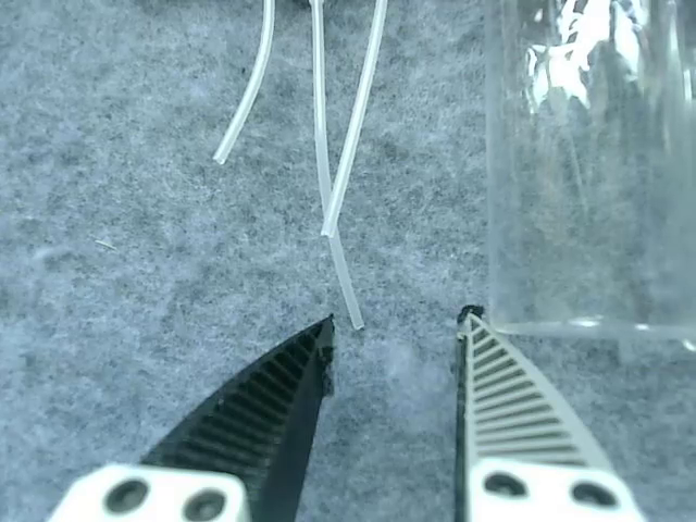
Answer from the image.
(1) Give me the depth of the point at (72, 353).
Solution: The depth is 5.5 inches.
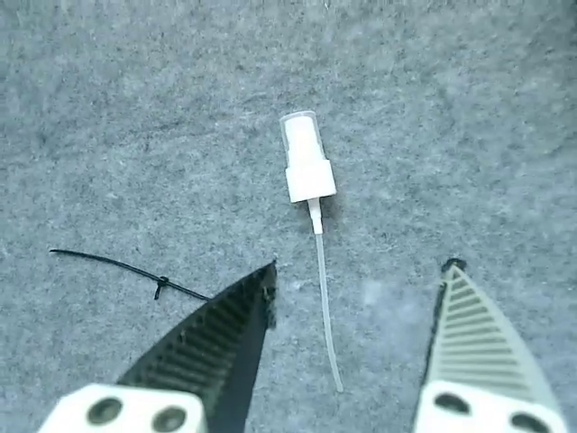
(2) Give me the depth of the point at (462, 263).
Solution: The depth is 7.7 inches.
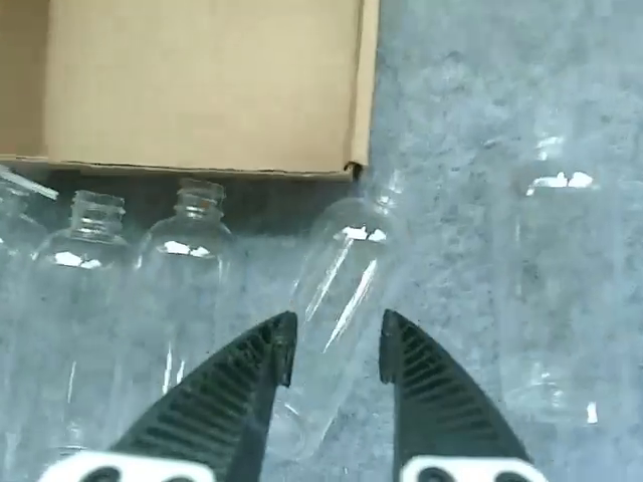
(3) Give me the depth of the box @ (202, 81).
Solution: The depth is 7.7 inches.
